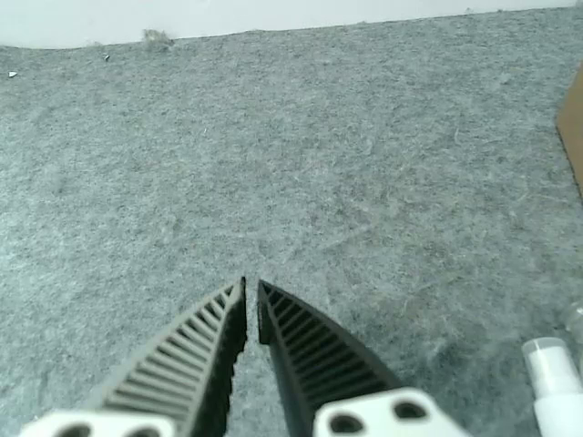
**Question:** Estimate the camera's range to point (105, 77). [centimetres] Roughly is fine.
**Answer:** 38 centimetres.

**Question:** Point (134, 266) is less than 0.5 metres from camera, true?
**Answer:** Yes.

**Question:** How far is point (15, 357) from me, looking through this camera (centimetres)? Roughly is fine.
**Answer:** 21 centimetres.

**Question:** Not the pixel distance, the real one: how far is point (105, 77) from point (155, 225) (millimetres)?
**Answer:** 202 millimetres.

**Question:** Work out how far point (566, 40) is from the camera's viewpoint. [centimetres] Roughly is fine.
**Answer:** 32 centimetres.

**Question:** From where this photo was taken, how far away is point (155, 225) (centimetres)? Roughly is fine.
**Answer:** 25 centimetres.

